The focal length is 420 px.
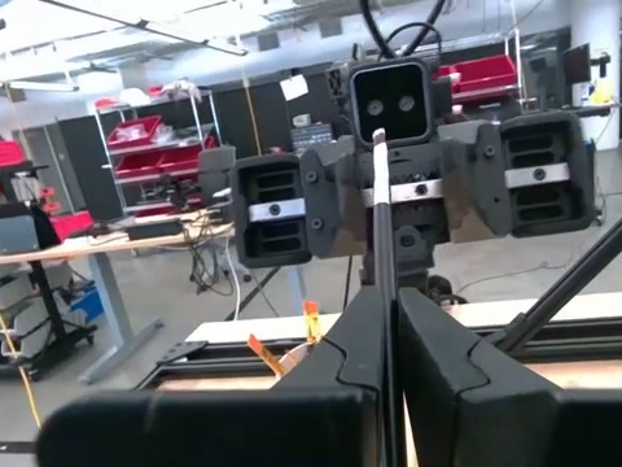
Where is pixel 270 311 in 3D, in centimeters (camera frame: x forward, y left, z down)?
(296.1, 27.6, 54.6)

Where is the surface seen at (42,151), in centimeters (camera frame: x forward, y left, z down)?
(498.1, 299.1, -92.1)

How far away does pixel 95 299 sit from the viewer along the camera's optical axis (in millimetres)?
3188

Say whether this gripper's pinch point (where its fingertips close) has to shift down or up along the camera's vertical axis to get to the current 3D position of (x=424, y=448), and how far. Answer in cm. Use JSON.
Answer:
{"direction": "down", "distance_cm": 2.0}

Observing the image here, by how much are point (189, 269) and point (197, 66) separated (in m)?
2.281

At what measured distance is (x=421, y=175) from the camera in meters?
0.221

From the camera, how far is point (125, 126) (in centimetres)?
480.8

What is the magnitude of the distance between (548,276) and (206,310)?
2.402m

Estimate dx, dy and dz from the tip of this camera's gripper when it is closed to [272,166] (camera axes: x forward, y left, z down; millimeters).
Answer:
(132, 42, -58)

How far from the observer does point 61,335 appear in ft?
9.068

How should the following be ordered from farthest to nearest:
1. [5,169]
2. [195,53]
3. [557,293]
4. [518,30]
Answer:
1. [195,53]
2. [518,30]
3. [5,169]
4. [557,293]

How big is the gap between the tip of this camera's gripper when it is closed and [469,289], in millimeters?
2793

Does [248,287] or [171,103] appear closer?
[248,287]

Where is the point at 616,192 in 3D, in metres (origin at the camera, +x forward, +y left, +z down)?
(3.410, -2.673, -0.360)

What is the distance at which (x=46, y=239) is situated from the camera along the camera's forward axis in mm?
2338

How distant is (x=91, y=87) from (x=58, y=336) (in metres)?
3.245

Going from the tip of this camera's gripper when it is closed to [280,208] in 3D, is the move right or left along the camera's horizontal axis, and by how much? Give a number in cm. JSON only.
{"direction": "left", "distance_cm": 3.7}

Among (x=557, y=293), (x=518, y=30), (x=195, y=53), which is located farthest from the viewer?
(x=195, y=53)

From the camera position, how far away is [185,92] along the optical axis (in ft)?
15.364

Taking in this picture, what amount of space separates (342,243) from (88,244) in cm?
232.0

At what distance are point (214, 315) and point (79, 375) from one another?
85.5 centimetres

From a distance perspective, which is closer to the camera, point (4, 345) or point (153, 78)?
point (4, 345)

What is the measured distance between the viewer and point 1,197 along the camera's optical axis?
2503 millimetres

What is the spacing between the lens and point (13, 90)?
4.844 meters

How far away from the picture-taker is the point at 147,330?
9.617ft

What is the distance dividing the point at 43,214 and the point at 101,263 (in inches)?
17.09

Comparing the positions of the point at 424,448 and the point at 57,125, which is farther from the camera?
the point at 57,125
